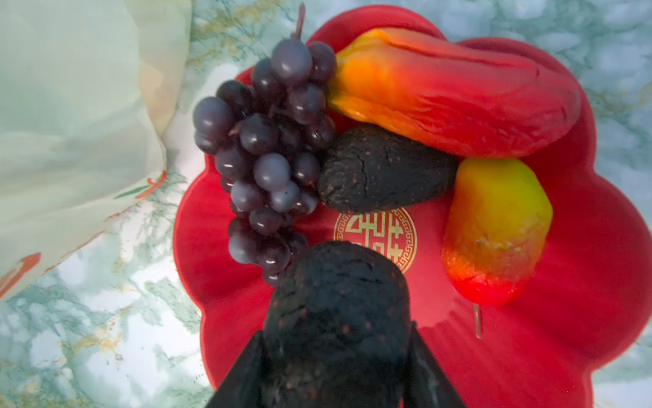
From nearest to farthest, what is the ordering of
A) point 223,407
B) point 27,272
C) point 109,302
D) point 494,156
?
point 223,407 < point 494,156 < point 27,272 < point 109,302

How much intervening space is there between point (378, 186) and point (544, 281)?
0.344 feet

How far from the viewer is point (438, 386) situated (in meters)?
0.066

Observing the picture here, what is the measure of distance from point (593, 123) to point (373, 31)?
113 millimetres

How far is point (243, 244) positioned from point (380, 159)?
0.284ft

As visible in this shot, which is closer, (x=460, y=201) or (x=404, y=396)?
(x=404, y=396)

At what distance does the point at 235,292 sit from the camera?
0.197 meters

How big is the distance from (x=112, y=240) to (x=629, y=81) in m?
0.416

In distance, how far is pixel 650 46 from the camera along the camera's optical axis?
6.04 inches

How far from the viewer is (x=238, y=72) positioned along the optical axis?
0.225 metres

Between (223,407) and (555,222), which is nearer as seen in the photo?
(223,407)

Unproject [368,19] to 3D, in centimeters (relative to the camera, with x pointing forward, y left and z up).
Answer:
(14.7, -2.4, 9.7)

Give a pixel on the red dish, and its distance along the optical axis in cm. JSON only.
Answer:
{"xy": [593, 288], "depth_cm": 13.6}

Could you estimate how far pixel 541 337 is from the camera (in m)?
0.148

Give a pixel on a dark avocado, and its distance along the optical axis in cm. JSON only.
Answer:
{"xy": [335, 296], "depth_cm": 7.8}

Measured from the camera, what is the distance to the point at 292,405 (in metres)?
0.073

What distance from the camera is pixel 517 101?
0.101 metres

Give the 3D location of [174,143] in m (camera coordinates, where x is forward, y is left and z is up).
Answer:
(0.245, 0.137, 0.052)

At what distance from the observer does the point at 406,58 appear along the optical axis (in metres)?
0.120
